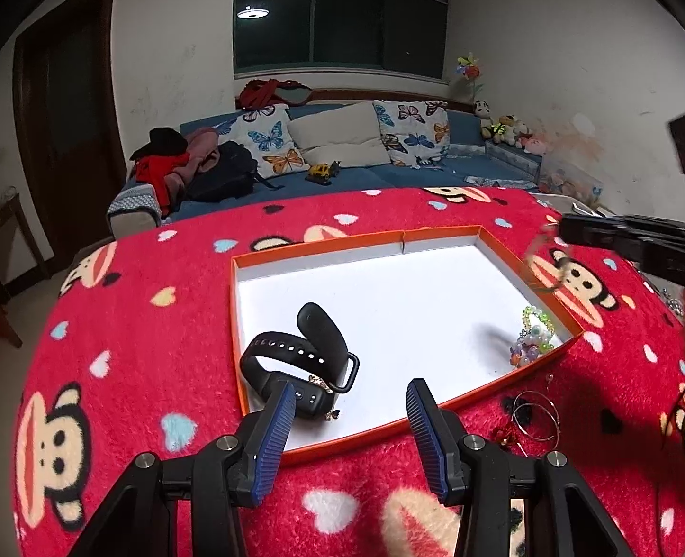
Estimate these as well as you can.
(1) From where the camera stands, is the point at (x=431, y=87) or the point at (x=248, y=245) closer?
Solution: Weighing the point at (x=431, y=87) against the point at (x=248, y=245) for camera distance, the nearer is the point at (x=248, y=245).
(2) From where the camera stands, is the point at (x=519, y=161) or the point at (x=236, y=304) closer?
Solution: Weighing the point at (x=519, y=161) against the point at (x=236, y=304) for camera distance, the nearer is the point at (x=236, y=304).
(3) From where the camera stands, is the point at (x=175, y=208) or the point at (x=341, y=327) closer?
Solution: Weighing the point at (x=175, y=208) against the point at (x=341, y=327) for camera distance, the nearer is the point at (x=341, y=327).
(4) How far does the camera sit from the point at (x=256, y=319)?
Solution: The point at (x=256, y=319) is at a depth of 9.6 in.
